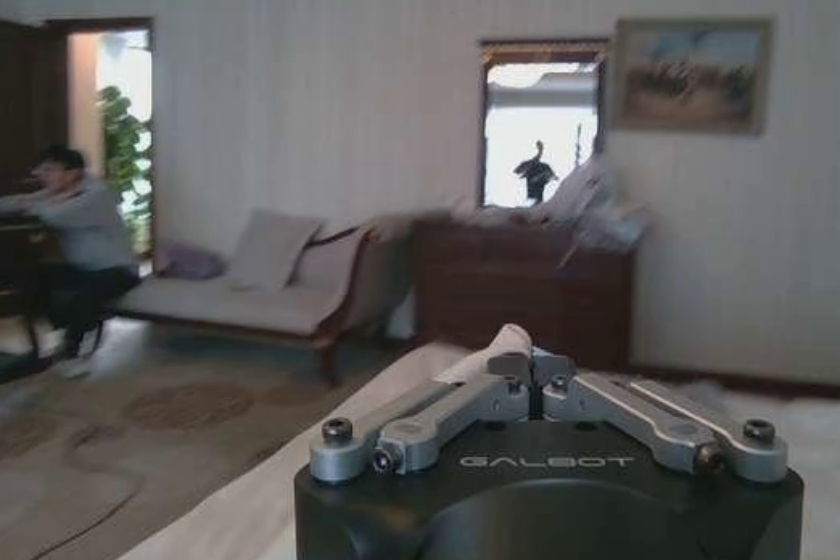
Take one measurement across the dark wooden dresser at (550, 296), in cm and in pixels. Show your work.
Real span ≈ 111.6 cm
Edges: (415, 286), (632, 302)
Span in the image = sqrt((632 - 415)^2 + (302 - 286)^2) = 218 px
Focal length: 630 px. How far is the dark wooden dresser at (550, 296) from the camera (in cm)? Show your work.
Distance from the camera = focal length * real span / span in the image = 630 * 111.6 / 218 = 322.5 cm
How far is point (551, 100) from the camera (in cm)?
354.1
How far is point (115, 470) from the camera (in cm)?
227.8
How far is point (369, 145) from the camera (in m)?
3.870
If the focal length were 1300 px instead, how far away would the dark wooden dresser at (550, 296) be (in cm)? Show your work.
Distance from the camera = focal length * real span / span in the image = 1300 * 111.6 / 218 = 665.5 cm
